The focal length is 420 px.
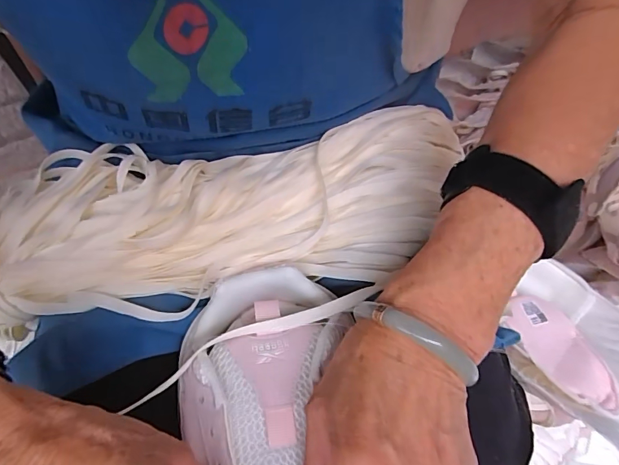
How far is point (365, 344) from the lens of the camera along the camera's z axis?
19.7 cm

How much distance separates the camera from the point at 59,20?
21.1 centimetres

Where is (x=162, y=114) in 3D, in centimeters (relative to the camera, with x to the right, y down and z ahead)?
(-9.5, -7.6, 27.0)

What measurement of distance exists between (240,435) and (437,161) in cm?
24.5

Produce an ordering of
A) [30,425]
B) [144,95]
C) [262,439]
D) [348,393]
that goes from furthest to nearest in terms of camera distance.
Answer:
[144,95] → [262,439] → [348,393] → [30,425]

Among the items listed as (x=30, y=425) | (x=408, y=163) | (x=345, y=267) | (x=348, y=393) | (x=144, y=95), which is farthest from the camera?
(x=408, y=163)

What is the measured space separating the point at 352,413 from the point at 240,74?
200 mm

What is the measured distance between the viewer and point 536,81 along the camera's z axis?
0.22m

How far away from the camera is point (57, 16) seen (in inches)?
8.24

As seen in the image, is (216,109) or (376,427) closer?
(376,427)

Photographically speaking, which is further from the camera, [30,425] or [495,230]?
[495,230]

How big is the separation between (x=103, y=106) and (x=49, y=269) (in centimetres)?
11.2

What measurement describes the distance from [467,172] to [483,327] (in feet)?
0.28

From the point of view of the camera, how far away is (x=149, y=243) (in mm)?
274

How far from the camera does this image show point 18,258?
268mm

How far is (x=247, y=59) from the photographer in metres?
0.25

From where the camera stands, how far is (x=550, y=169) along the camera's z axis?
0.672ft

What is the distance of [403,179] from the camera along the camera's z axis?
321 millimetres

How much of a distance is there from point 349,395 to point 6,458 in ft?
0.43

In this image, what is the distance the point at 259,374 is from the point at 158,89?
6.89 inches

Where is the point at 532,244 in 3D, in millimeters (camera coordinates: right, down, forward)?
(108, 6, 208)

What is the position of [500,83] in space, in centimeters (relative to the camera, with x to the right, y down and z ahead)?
(34.9, -27.1, 79.0)

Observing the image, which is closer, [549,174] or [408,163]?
[549,174]
